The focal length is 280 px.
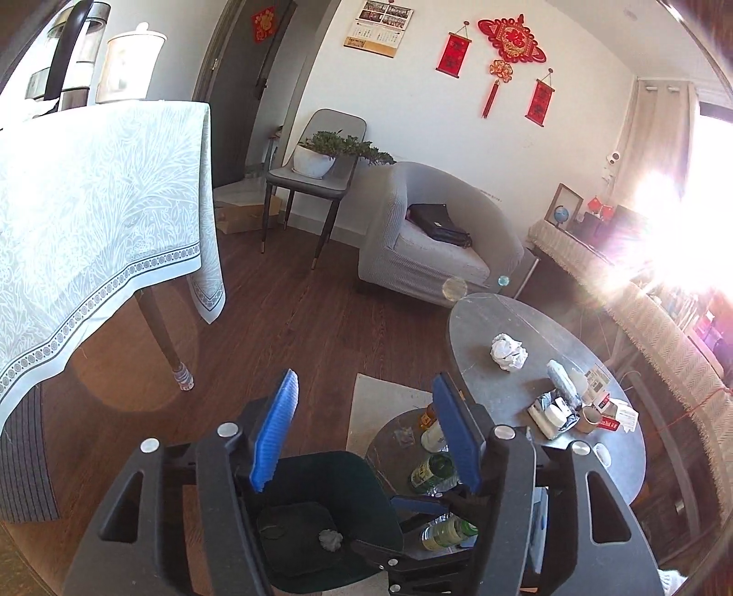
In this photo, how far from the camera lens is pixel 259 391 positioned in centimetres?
77.5

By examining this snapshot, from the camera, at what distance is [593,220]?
4.556 ft

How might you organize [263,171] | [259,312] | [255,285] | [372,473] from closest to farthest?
[372,473] < [259,312] < [255,285] < [263,171]

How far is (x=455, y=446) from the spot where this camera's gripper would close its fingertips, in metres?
0.057

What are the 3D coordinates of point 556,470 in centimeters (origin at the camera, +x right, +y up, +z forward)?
(6.0, -5.2, 6.1)

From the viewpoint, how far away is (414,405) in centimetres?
91.8

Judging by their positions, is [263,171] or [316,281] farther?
[263,171]

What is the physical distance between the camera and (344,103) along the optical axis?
1.385 m

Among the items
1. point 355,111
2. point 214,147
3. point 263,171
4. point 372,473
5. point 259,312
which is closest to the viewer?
point 372,473

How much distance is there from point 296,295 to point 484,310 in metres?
0.917

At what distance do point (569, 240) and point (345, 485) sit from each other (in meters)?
1.635

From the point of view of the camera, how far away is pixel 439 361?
1159 millimetres

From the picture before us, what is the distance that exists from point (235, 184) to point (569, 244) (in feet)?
8.945

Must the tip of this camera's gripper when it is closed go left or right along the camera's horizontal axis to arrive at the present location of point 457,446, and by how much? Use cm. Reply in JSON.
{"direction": "right", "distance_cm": 3.2}

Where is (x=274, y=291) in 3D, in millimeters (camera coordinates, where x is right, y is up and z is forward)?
(-392, 54, 1198)

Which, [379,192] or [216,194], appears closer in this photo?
[379,192]

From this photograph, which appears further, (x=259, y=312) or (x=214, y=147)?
(x=214, y=147)

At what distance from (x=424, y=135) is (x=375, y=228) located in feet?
2.615

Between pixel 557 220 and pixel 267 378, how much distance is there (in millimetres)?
1929

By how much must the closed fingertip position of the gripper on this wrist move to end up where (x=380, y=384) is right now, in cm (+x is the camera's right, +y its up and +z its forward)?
(6.0, -24.6, 82.8)

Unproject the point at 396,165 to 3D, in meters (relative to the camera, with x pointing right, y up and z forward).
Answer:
(0.168, 0.712, 1.320)

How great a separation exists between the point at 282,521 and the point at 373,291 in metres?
1.156

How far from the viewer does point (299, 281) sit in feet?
4.330

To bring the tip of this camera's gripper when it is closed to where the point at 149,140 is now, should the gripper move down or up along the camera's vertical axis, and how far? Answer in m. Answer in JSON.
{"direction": "up", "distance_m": 0.247}

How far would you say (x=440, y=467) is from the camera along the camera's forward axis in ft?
1.565

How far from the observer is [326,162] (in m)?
1.292

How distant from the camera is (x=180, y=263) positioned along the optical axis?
39.3cm
